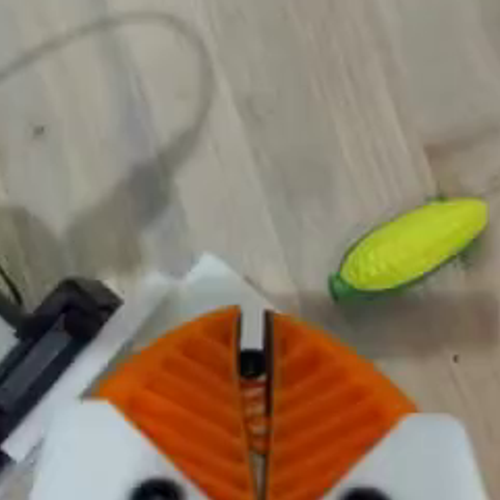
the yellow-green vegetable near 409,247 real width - 1.3 inches
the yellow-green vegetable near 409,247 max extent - 3.6 inches
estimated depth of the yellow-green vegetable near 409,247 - 15.3 inches
